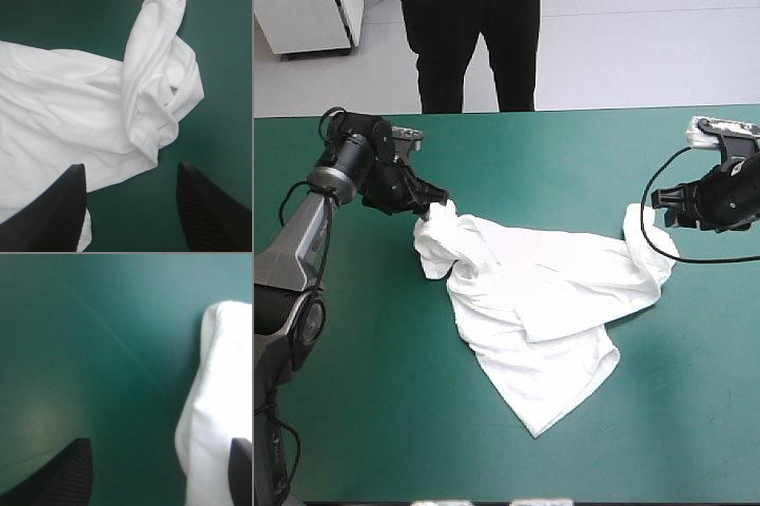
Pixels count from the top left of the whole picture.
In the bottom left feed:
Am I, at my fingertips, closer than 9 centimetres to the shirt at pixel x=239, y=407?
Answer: yes
